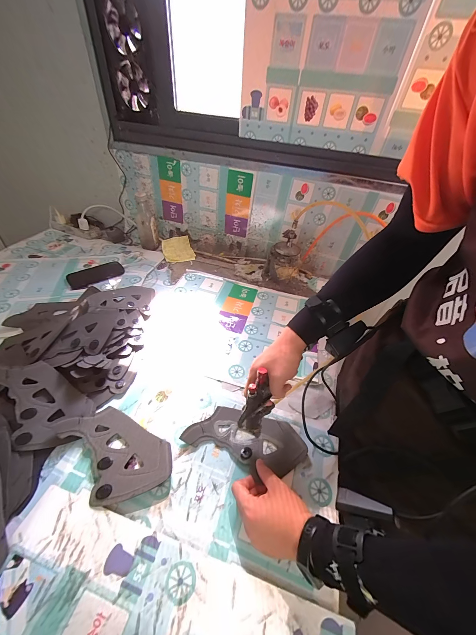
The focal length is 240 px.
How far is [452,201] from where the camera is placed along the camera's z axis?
0.887 ft

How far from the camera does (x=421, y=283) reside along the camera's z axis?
13.39 inches

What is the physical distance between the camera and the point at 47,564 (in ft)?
1.09

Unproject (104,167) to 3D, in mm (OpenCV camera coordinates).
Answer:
(-528, -591, 953)

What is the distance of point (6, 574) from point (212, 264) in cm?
84.7

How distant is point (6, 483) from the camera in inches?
15.11

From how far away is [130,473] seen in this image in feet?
1.34

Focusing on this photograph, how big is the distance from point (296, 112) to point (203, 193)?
0.38m

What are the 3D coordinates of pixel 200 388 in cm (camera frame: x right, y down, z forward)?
(-8.4, 16.0, 54.6)

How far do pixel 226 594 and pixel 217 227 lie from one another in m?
0.96

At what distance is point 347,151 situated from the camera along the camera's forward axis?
2.285 ft

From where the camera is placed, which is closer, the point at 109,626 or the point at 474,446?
the point at 474,446

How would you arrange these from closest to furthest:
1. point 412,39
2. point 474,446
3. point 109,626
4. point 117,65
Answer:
point 474,446
point 109,626
point 412,39
point 117,65

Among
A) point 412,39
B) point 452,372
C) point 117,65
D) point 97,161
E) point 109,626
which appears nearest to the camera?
point 452,372

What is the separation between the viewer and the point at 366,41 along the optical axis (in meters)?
0.56

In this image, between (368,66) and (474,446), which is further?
(368,66)

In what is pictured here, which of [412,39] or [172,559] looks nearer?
[172,559]

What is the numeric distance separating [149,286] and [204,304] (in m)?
0.20

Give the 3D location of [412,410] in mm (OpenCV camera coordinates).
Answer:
(229, 122, 317)

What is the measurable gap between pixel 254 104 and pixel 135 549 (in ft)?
3.38

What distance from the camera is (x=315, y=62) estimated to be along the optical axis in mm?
609

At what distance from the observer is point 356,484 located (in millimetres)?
432

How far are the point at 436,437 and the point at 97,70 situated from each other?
1.13 meters
